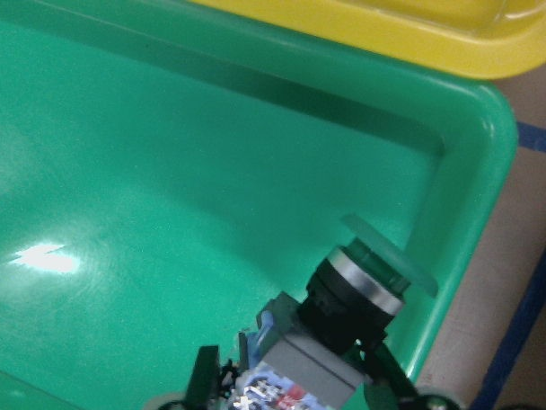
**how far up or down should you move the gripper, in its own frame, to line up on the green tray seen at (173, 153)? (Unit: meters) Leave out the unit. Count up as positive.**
0.083

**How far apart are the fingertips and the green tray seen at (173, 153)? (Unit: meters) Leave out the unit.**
0.119

